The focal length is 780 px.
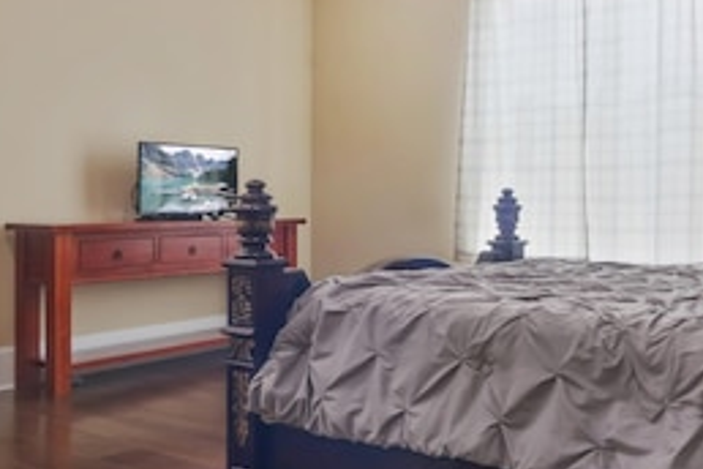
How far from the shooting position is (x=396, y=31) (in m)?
5.50

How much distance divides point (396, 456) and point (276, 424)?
16.7 inches

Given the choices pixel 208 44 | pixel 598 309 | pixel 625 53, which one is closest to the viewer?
pixel 598 309

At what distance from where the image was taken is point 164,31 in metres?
5.12

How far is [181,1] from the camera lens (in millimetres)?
5194

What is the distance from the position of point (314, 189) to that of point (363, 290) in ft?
12.2

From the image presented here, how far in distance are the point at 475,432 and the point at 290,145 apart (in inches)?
165

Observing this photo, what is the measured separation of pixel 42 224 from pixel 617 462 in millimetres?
3423

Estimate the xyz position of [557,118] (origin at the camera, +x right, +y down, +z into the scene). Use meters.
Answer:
(1.27, -0.71, 4.64)

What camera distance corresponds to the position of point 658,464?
1.62 m

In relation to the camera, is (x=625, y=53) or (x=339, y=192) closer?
(x=625, y=53)

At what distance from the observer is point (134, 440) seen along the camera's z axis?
136 inches

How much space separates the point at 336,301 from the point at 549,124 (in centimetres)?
281

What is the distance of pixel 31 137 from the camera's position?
15.0ft

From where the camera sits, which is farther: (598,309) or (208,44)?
(208,44)

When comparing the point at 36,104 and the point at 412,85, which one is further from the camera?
the point at 412,85

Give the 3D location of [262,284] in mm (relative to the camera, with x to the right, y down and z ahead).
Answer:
(-248, 149, 2437)

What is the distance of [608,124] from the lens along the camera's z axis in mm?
4379

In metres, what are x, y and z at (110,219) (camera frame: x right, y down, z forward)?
(-1.38, -0.10, 4.91)

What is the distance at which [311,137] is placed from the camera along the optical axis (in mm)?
6016

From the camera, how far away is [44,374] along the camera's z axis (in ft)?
14.5

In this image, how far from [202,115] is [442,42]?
166 centimetres

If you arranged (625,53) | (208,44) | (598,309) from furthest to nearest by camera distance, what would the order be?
(208,44)
(625,53)
(598,309)
